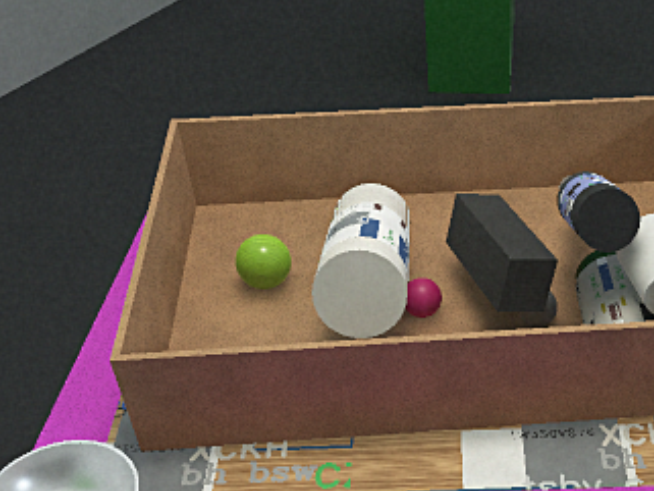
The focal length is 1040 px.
which nearer the spot at pixel (x=204, y=253) vs the spot at pixel (x=597, y=396): spot at pixel (x=597, y=396)
distance the spot at pixel (x=292, y=119) to the ball at pixel (x=422, y=298) (millimetres): 287
camera range to the spot at pixel (x=104, y=467) (millimetres): 974
3D dist the spot at pixel (x=597, y=396) to the spot at pixel (x=204, y=253) (millimetres): 506
the spot at pixel (x=204, y=310) camera range (millimetres): 1164
depth reading for the ball at pixel (x=422, y=298) (millimetres): 1090
the spot at pixel (x=571, y=257) camera distance (millimetres): 1171
straight-line distance the spot at pixel (x=204, y=310) to the spot at pixel (x=614, y=180) (millimetres): 525
